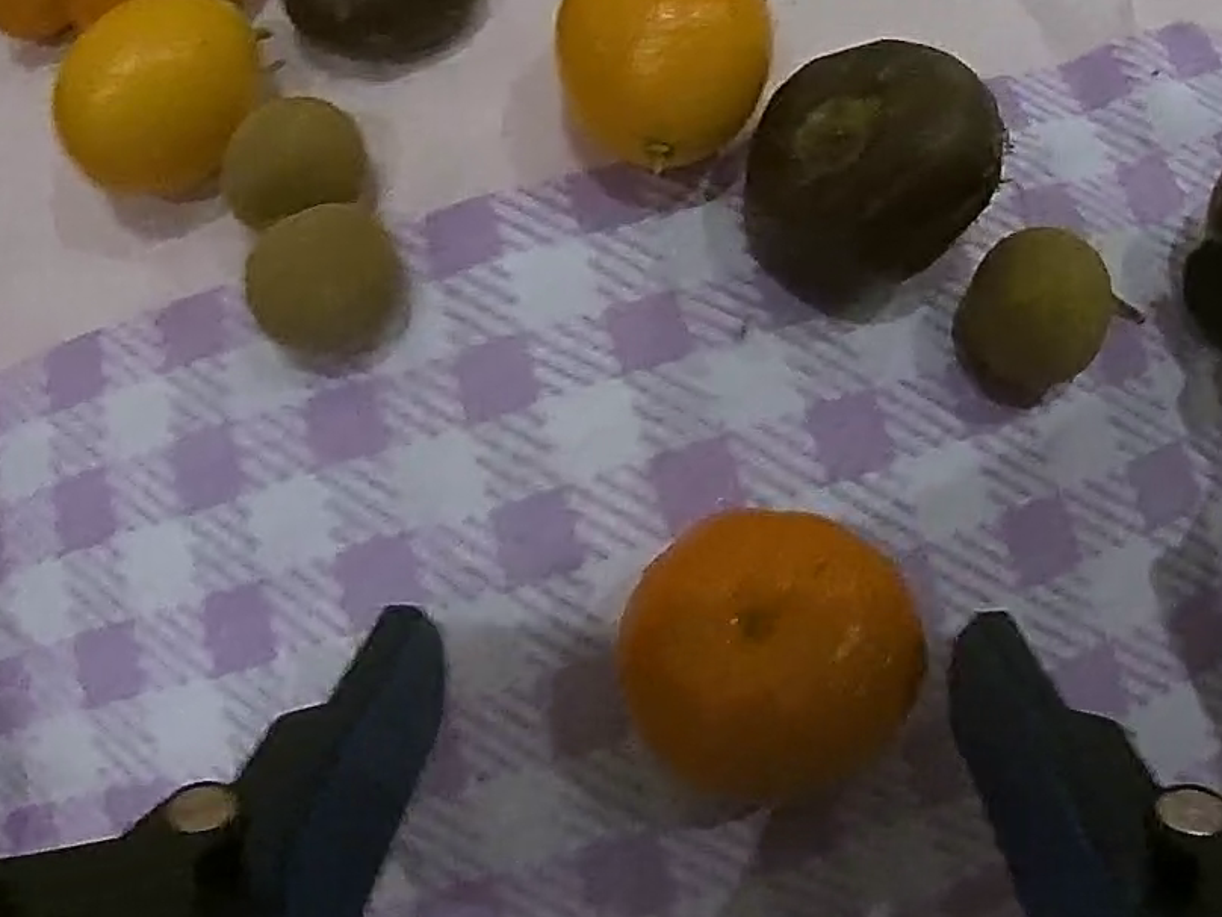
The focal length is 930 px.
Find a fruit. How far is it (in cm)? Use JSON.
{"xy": [660, 26], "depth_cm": 12.9}
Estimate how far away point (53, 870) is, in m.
0.063
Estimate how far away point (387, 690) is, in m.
0.094
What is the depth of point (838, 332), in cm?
14.5
